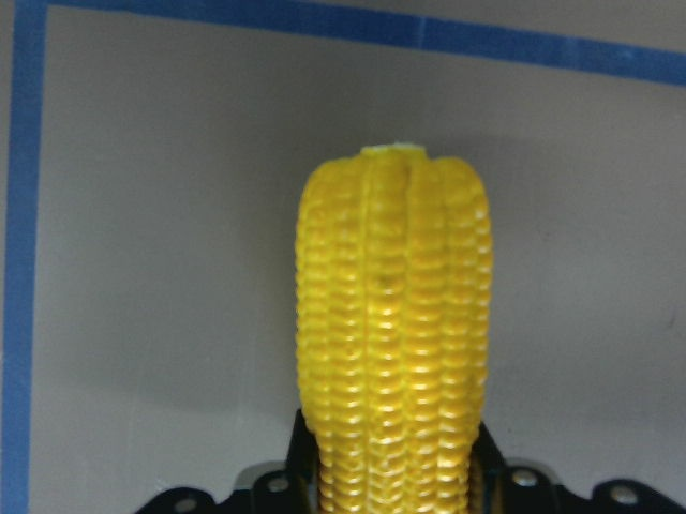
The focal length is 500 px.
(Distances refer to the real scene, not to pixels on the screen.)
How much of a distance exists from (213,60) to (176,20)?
16 mm

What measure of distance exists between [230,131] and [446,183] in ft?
0.246

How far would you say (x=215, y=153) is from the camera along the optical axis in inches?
6.05

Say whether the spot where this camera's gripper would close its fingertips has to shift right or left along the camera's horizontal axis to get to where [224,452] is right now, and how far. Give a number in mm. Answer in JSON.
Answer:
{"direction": "left", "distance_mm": 53}

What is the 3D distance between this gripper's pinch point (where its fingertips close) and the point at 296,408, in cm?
3.0

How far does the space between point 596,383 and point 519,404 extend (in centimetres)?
2.7

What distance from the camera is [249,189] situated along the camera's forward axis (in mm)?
155

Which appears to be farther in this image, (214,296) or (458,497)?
(214,296)

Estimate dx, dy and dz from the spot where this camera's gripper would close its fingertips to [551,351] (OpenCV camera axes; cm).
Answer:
(5.6, -2.7, 0.4)

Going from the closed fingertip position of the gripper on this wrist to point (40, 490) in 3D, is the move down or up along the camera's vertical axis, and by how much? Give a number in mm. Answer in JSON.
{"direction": "down", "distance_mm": 22}

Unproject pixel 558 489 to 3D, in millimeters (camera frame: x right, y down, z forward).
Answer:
(48, 54, 113)

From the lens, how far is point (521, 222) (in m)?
0.158

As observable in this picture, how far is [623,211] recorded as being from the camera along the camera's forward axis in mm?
158

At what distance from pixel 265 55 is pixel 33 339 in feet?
0.387

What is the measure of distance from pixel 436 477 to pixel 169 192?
11.2cm

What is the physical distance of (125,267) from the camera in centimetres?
15.8

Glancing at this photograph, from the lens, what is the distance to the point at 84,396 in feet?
0.539

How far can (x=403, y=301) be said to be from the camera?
0.361 feet

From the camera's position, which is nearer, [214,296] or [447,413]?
[447,413]

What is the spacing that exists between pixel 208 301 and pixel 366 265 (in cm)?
7.1

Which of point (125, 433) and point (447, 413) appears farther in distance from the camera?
point (125, 433)

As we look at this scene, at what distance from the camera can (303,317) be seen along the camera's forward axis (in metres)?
0.120

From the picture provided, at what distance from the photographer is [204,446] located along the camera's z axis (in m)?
0.167

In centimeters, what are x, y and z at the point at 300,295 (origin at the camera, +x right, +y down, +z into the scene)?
(-1.1, 0.9, 12.1)

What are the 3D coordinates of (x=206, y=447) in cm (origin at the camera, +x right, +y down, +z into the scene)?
(-4.8, 6.4, 16.7)
